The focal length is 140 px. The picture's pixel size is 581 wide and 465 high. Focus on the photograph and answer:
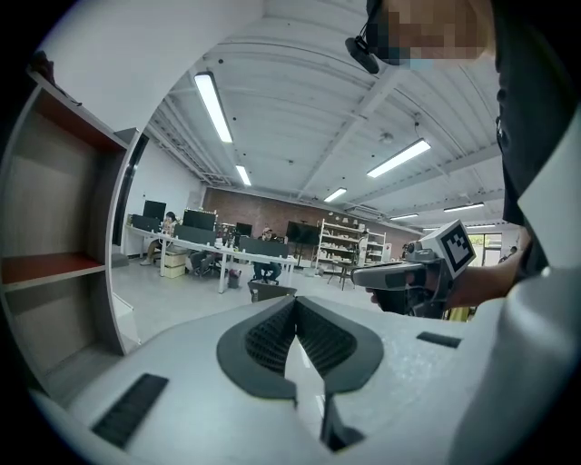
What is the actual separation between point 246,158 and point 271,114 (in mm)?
1613

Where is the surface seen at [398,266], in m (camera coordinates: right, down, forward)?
(0.145, 0.049, 0.155)

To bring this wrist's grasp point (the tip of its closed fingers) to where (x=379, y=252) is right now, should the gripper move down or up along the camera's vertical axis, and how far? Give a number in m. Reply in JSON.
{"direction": "down", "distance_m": 0.779}

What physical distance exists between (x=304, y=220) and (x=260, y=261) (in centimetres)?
289.1

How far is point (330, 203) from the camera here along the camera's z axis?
4799mm

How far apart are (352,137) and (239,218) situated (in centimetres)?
397.2

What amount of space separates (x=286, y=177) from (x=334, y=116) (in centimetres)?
244.8

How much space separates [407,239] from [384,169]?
478.6 centimetres

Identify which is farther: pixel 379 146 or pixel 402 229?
pixel 402 229

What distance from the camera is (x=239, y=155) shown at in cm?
294.8

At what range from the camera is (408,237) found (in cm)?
489.5

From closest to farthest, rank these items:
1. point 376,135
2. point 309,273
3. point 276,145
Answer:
point 376,135 < point 276,145 < point 309,273

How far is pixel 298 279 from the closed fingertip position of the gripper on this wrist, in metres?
3.84

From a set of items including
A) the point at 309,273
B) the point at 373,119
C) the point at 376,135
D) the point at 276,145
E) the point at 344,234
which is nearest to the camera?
the point at 373,119

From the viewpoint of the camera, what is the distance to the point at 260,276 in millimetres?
2606

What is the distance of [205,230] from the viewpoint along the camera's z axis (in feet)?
6.59

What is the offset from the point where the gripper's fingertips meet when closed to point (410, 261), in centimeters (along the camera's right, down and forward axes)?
(18.9, -0.3, 7.3)

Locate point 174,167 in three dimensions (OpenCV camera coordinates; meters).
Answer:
(-3.238, -1.744, 2.899)

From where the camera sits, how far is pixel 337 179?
3429 mm

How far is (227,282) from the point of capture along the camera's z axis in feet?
8.09

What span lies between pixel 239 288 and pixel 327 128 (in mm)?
3133

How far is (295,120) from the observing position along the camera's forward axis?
173.9 centimetres

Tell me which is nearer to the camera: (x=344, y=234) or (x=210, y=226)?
(x=210, y=226)

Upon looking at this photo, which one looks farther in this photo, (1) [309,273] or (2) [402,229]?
(2) [402,229]

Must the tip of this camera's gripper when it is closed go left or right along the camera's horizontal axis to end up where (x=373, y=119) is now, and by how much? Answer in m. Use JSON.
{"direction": "right", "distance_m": 1.101}

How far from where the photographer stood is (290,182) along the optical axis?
412.2 centimetres

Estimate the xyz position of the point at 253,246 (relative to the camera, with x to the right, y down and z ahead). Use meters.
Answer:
(-0.614, 0.257, 2.141)
